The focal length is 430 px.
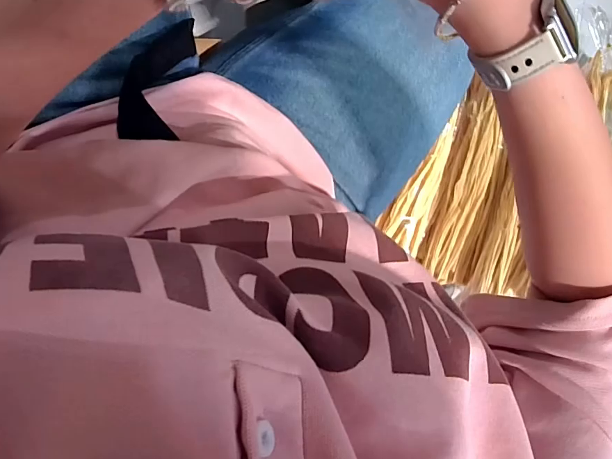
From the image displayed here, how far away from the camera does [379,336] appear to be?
0.152m

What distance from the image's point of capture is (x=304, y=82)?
35.8 centimetres

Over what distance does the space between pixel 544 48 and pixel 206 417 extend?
0.174 metres

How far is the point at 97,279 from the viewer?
10.4 cm

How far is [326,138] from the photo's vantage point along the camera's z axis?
14.39 inches

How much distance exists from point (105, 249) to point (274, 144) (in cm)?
22.3

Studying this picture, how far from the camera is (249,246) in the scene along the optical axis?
0.191m

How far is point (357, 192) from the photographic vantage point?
0.387m

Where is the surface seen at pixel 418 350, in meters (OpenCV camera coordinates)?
(0.045, 0.046, 0.158)

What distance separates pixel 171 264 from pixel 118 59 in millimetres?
186

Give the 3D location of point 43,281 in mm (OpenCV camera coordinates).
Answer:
(-67, 16, 97)

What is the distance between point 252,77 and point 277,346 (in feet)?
0.946

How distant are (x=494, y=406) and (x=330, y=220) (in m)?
0.121

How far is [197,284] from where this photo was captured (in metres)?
0.124

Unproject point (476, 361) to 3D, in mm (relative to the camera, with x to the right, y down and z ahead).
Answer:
(77, 59, 173)

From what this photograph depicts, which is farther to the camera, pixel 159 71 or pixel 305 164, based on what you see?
pixel 305 164

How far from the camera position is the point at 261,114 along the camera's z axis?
31.9cm

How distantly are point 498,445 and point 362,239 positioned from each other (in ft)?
0.403

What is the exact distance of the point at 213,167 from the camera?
0.213 metres
